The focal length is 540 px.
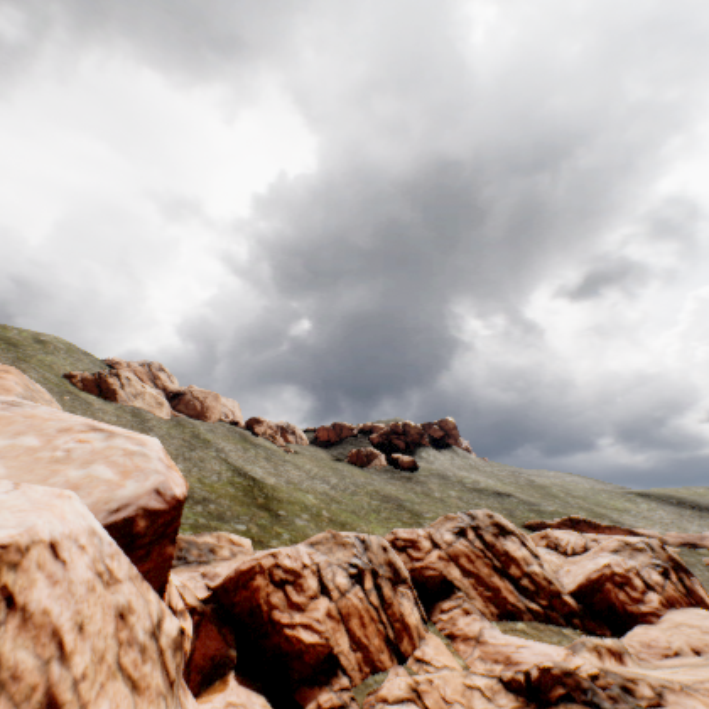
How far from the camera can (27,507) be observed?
873cm

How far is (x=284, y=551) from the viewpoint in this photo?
111 feet

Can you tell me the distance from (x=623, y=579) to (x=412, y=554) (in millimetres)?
17913

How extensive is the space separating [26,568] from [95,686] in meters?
2.04

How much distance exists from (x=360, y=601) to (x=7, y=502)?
96.0ft

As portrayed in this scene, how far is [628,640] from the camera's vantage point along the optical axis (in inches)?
1569

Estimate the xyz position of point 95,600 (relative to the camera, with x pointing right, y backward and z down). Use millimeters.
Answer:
(-4182, -8647, 3986)

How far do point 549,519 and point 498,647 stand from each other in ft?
150

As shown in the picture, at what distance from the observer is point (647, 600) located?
148 ft

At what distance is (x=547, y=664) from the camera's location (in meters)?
31.1

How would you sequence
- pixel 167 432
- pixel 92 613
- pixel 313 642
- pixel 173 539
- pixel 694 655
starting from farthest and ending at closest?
pixel 167 432 > pixel 694 655 > pixel 313 642 > pixel 173 539 > pixel 92 613

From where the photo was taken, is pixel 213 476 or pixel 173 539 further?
pixel 213 476

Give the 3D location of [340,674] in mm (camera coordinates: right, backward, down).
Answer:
(-830, -30238, 18015)

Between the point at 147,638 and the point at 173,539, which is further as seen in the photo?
the point at 173,539

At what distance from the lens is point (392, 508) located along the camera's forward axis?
71.1 m

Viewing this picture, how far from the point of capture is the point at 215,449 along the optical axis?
76.5m

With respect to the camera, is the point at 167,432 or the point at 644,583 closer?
the point at 644,583

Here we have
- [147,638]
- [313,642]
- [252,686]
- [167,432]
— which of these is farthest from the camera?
[167,432]

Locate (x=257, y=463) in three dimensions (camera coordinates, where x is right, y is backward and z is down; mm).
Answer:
(-13913, -76880, 15790)

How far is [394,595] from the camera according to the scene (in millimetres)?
36128

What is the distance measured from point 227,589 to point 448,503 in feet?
169

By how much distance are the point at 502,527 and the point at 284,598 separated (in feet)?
86.1

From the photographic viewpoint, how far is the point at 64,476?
13753mm
